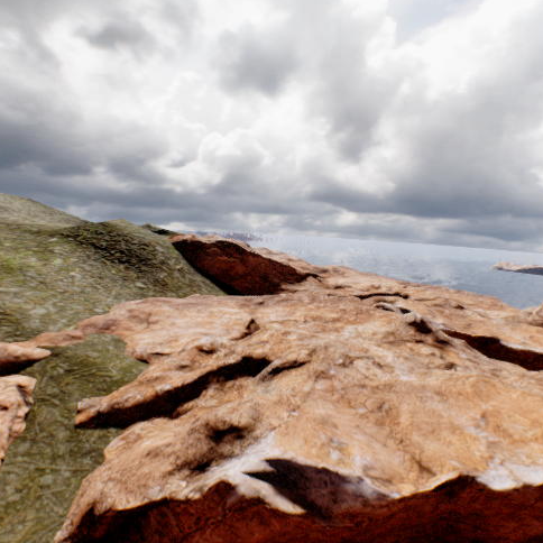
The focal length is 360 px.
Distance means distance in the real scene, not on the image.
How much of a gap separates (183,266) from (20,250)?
2117cm

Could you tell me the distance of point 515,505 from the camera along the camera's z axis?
18.3 meters

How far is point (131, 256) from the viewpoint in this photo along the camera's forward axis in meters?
50.5

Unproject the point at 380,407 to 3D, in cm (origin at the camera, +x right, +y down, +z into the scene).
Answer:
(714, 882, 2449)

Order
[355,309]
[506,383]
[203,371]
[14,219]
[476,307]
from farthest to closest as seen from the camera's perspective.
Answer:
[476,307], [14,219], [355,309], [506,383], [203,371]

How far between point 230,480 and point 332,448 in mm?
5609

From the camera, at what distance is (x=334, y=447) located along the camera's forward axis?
727 inches

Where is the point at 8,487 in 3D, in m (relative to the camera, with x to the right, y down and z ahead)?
(-12.50, 10.17, 18.02)

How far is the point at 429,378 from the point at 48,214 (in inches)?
3088

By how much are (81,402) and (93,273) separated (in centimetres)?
2427

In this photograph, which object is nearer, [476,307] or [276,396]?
[276,396]

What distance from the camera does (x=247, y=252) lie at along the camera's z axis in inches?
2464

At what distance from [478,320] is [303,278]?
2926 centimetres

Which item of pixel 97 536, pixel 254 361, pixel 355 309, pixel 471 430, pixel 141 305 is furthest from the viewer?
pixel 355 309

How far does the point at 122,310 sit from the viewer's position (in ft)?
119

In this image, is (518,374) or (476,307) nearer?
(518,374)

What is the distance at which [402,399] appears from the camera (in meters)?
25.3

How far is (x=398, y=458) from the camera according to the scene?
19.7 m

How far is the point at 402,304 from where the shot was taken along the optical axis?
51.3m

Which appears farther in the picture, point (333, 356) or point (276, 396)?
point (333, 356)

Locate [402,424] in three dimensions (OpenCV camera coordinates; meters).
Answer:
(7.89, 9.17, 22.75)

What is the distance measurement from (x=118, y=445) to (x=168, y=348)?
10100 mm

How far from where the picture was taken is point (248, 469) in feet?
52.6
